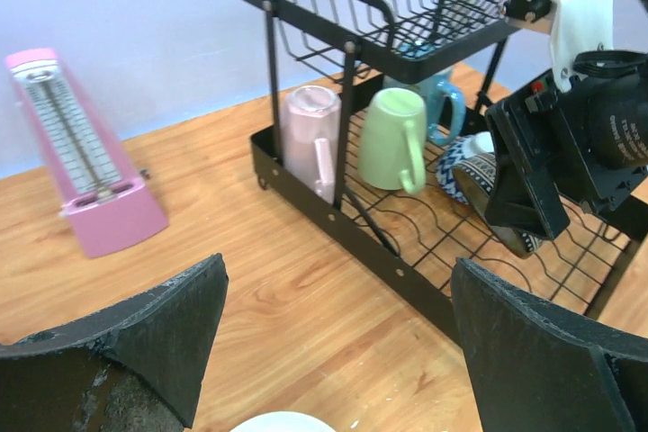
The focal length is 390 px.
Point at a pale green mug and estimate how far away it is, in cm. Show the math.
Location: (392, 137)
Edges: (391, 190), (392, 87)
Apparent span = sqrt((392 - 391)**2 + (190 - 87)**2) = 103 px
True span ~ 12.1 cm
Distance from the camera = focal length * true span / apparent span = 390 * 12.1 / 103 = 45.8 cm
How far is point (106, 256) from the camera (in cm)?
43.2
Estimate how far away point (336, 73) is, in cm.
72.3
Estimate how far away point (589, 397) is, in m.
0.07
